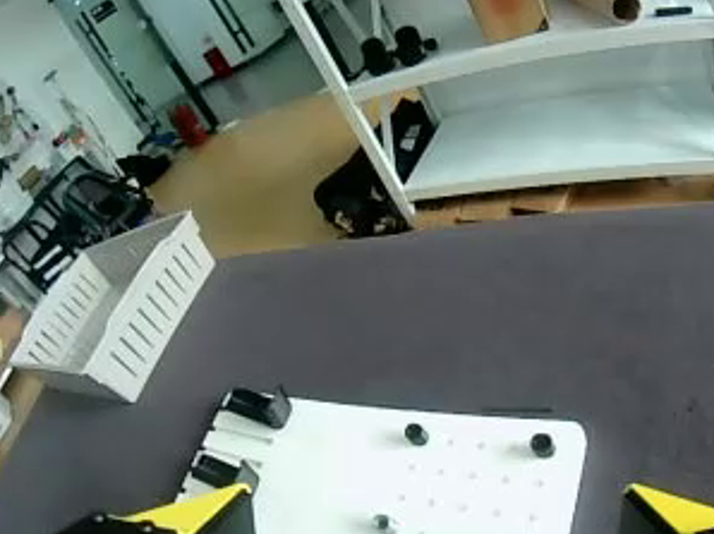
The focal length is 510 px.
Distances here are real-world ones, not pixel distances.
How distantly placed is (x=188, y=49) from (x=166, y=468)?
4.364m

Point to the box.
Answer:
(111, 307)

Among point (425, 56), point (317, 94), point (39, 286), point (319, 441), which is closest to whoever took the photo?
point (319, 441)

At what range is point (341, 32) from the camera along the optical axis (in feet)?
11.548

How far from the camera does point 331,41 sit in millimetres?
3613

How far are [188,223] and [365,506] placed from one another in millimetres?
433

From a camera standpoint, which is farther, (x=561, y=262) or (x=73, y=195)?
(x=73, y=195)

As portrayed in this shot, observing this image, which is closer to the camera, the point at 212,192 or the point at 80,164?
the point at 80,164

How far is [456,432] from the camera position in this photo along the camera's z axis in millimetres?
290

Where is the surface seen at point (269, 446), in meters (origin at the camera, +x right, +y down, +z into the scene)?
(-0.069, 0.131, 0.358)

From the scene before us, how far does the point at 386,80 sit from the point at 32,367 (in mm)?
1209

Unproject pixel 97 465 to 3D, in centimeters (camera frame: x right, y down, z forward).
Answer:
(-29.4, 20.3, 47.2)

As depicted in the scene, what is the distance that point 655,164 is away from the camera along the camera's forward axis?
1244 mm

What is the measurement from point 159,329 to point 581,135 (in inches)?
56.13

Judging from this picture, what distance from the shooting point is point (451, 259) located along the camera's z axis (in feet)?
1.374

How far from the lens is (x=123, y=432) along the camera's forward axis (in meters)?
0.488

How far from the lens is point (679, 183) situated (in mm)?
1341

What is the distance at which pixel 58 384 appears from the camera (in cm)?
61.4
